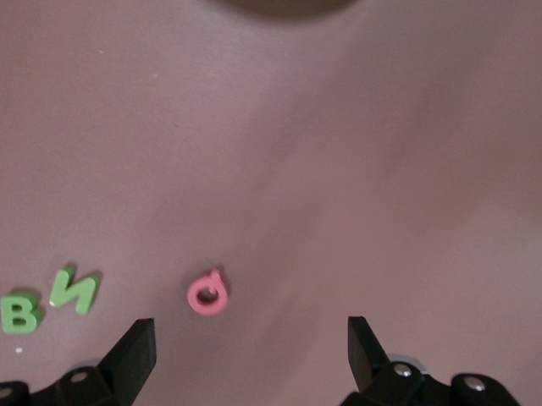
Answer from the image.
Operator: Am I to the right of the red letter @ 207,295, meaning I should slide left?
Robot: Yes
Operator: How far is the red letter @ 207,295 in front of your fingers, counting only the gripper's forward direction?
Robot: ~4.3 inches
